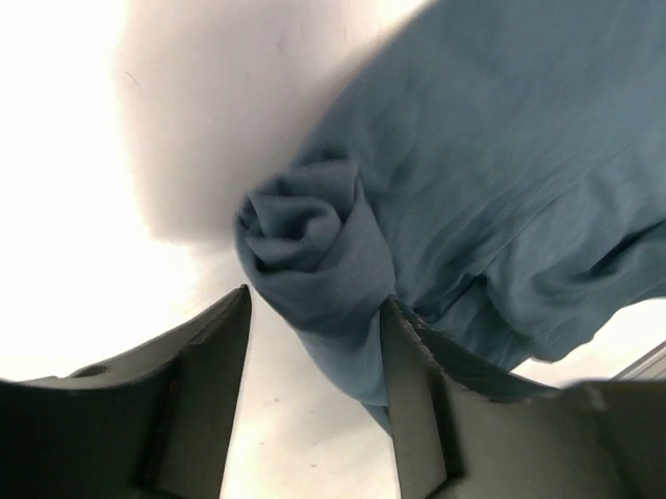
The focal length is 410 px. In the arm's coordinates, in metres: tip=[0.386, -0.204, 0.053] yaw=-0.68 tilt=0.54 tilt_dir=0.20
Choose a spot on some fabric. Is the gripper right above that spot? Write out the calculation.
Fabric: pixel (480, 182)
Spot straight below the gripper: (315, 300)
Offset right in the image ≈ 0.084 m
Offset up in the image ≈ 0.029 m
Image right, in the arm's axes = (cos(yaw), sin(yaw)) = (cos(-0.68), sin(-0.68)) = (0.778, -0.629)
Image up, in the arm's axes = (-sin(yaw), cos(yaw)) = (0.629, 0.778)
Move = offset right * image right + offset up * image up = 0.084 * (0.778, -0.629) + 0.029 * (0.629, 0.778) = (0.084, -0.030) m
Target = tip + move = (0.386, -0.204) + (0.084, -0.030) = (0.470, -0.234) m
Distance to move = sqrt(0.084^2 + (-0.030)^2) = 0.089 m
Lined up (within 0.02 m)? 0.089 >= 0.02, so no
